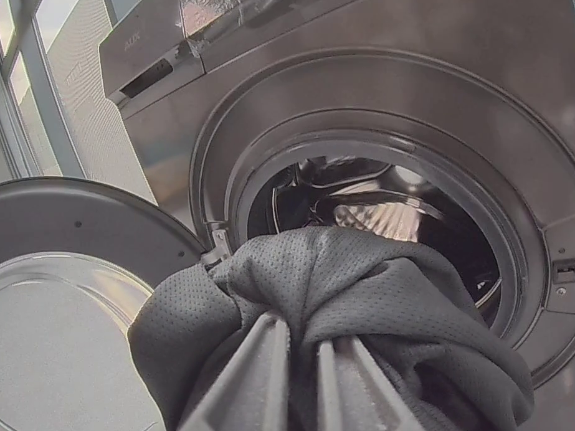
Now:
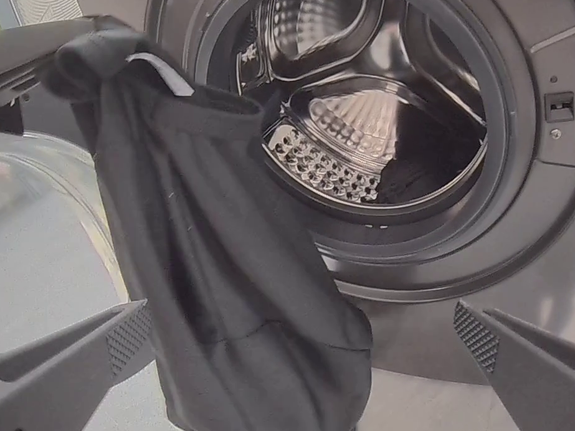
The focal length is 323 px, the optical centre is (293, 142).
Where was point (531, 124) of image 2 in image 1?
[539, 285]
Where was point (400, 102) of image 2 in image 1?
[420, 213]
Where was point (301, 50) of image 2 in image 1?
[330, 161]
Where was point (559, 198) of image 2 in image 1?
[564, 338]
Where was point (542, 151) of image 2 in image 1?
[549, 304]
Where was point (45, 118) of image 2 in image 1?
[92, 241]
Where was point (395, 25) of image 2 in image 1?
hidden
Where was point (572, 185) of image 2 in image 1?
out of view
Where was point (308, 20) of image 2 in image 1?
hidden
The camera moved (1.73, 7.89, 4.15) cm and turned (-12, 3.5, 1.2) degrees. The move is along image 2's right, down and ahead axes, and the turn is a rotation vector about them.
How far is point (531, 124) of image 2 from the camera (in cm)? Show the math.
Match in image 1: (539, 285)
Lens distortion: too large to triangulate
Depth by eye: about 20.9 cm
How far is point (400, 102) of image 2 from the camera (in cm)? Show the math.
Match in image 1: (420, 213)
Lens distortion: too large to triangulate
Depth by eye: about 55.2 cm
